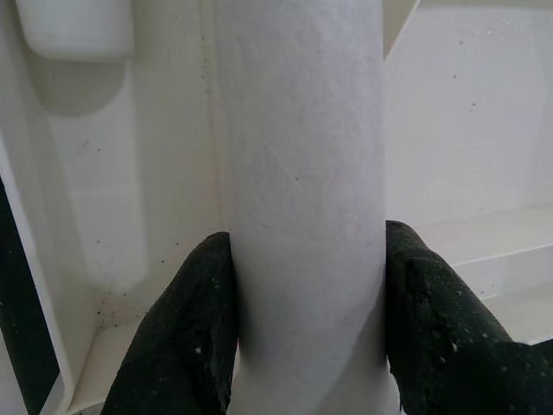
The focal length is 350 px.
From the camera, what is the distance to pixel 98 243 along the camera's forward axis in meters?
0.132

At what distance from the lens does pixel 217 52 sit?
0.074 m

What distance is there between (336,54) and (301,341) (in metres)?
0.057

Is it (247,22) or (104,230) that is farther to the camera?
(104,230)

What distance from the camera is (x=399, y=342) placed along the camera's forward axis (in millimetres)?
74

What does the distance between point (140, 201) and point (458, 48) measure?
15.3cm

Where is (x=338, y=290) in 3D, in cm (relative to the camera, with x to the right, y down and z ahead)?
(1.3, 1.7, 7.1)

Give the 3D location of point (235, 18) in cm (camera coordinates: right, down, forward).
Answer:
(-0.7, -3.5, 6.6)

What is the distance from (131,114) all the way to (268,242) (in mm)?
81

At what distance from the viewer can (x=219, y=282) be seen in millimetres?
74

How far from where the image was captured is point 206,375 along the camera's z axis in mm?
62

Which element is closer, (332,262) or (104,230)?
(332,262)

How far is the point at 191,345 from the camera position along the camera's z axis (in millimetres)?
62

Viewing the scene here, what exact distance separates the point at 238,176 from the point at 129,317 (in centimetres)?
10.2

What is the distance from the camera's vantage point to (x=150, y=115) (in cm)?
12.5

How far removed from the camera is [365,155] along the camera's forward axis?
0.230ft

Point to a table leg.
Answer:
(298, 173)
